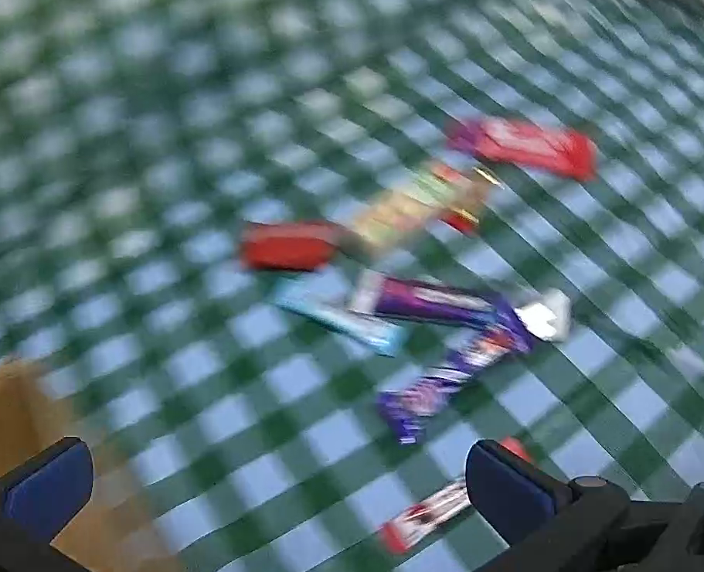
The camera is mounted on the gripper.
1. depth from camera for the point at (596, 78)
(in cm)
That's 59.8 cm.
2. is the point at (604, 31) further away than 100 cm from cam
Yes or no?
No
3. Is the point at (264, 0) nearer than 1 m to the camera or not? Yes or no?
Yes
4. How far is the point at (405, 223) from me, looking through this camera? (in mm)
459 mm, roughly.
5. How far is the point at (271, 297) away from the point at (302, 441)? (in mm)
That's roughly 130 mm.
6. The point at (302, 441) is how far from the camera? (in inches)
Its depth is about 14.9 in.
